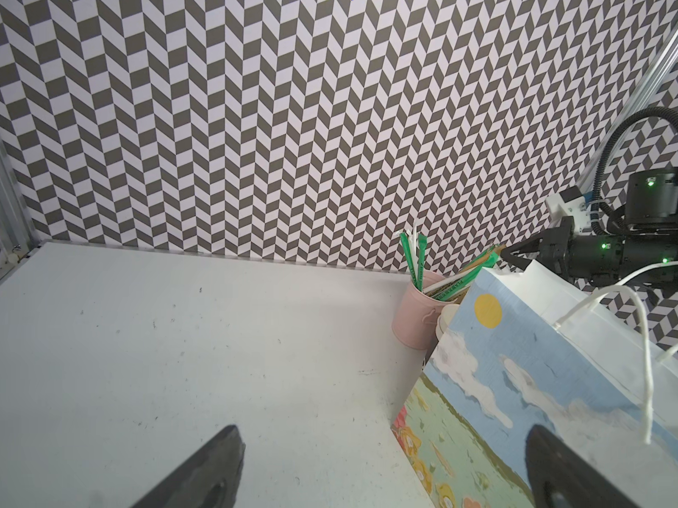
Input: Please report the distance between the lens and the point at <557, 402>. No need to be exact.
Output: about 8 inches
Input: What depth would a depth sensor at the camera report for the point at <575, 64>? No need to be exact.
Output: about 23 inches
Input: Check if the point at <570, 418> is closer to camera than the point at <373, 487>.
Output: yep
